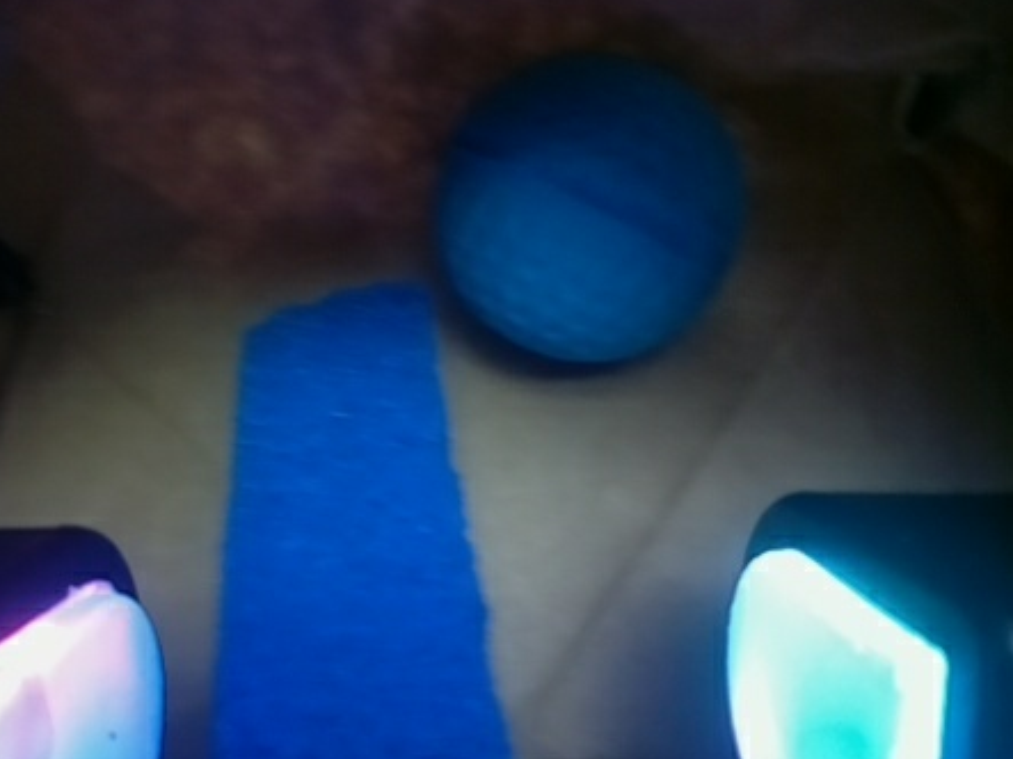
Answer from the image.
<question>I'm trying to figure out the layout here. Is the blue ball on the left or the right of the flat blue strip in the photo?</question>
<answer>right</answer>
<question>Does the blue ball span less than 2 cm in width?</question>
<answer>nope</answer>
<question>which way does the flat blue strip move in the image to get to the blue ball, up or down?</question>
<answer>up</answer>
